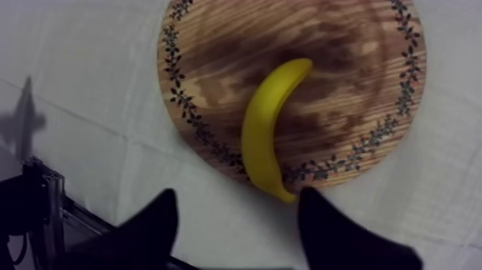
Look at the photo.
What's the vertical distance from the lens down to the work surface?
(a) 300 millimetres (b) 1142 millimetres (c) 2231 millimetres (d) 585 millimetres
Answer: a
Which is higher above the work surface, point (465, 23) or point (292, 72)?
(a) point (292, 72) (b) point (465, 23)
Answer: a
